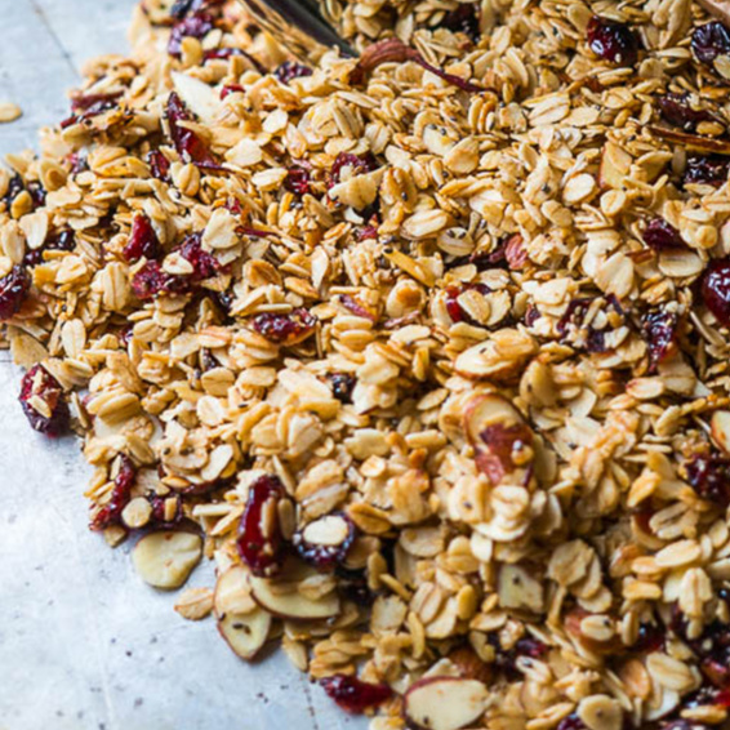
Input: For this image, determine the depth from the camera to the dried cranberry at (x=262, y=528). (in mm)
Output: About 333 mm from the camera.
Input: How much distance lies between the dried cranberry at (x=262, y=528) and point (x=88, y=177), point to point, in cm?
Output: It comes to 8 cm.
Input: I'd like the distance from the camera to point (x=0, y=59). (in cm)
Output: 43 cm.
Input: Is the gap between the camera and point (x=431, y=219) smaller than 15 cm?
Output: no
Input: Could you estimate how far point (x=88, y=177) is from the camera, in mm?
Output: About 380 mm.
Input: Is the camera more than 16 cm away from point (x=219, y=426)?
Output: yes
